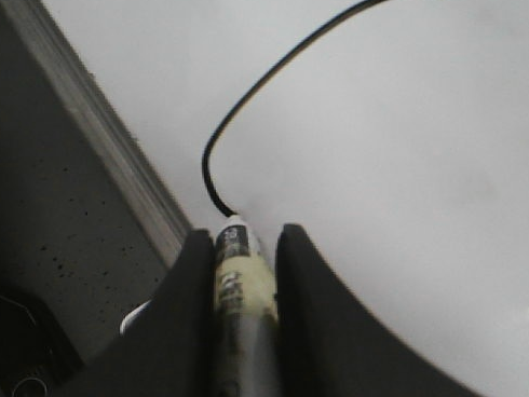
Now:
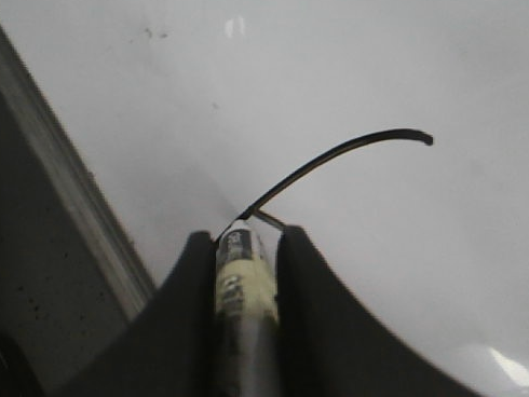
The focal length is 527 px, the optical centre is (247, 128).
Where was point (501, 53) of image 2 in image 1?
out of view
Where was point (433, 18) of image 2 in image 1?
out of view
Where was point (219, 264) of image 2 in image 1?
on the gripper
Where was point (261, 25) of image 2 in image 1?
out of view
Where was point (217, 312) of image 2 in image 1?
on the gripper
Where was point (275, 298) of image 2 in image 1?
on the gripper
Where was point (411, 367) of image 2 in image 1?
on the gripper
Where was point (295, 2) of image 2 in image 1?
out of view
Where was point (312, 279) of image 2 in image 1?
on the gripper
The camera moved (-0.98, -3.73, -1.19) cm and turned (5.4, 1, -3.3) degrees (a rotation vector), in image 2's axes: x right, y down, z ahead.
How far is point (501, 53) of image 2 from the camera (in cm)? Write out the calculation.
Same point in image 1: out of view, so can't triangulate
Depth ≈ 17.4 cm
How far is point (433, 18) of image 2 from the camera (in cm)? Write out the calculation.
Same point in image 1: out of view, so can't triangulate
Depth ≈ 18.4 cm
